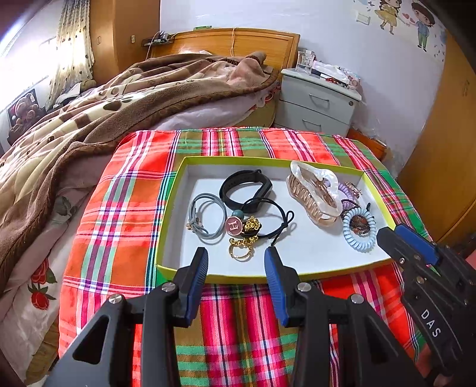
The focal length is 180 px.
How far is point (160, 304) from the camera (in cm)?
6.4
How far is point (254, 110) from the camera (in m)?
0.727
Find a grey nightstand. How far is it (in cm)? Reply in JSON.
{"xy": [313, 104], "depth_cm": 72.5}
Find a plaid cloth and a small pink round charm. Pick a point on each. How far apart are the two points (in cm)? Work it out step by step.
Plaid cloth: at (235, 343), depth ≈ 12.3 cm
Small pink round charm: at (233, 225), depth ≈ 18.5 cm
Gap in the image plane ≈ 9.7 cm
Depth gap = 18.5 − 12.3 = 6.2 cm
Total distance = √(gap in the image plane² + depth gap²) = √(9.7² + 6.2²) = 11.5 cm
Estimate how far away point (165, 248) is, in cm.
15.6
